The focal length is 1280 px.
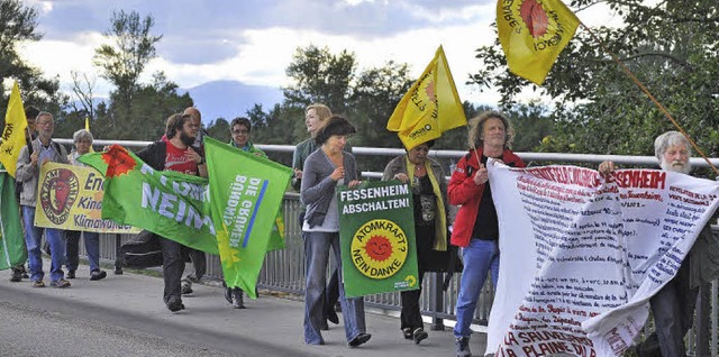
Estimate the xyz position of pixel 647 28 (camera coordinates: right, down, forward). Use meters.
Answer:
(4.06, -2.11, 18.05)

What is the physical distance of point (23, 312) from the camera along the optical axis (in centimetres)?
1143

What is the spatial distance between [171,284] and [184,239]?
45 centimetres

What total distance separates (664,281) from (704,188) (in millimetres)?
601

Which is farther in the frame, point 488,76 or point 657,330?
point 488,76

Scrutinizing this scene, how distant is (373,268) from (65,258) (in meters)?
5.60

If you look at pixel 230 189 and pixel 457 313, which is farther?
pixel 230 189

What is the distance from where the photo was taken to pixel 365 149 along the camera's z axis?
11383 millimetres

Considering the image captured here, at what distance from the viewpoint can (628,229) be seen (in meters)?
7.76

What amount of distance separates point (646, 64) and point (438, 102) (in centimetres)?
967

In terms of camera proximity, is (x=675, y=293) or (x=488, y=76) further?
(x=488, y=76)

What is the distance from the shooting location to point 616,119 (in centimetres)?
1630

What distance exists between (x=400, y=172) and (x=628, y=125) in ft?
22.7

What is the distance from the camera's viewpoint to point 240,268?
11.0 meters

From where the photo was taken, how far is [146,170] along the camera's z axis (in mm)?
11852

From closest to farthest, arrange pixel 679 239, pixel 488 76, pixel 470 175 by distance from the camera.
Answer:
pixel 679 239, pixel 470 175, pixel 488 76

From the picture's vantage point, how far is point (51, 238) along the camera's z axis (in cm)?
1345

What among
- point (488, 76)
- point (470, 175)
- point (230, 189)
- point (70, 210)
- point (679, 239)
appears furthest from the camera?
point (488, 76)

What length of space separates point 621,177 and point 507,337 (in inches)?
51.3

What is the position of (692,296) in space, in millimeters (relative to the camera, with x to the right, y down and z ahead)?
(1999, 711, 7691)

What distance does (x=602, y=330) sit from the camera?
7812mm

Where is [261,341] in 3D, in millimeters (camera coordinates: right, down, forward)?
(-767, 1275, 10000)

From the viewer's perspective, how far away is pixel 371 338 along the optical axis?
10.1 meters
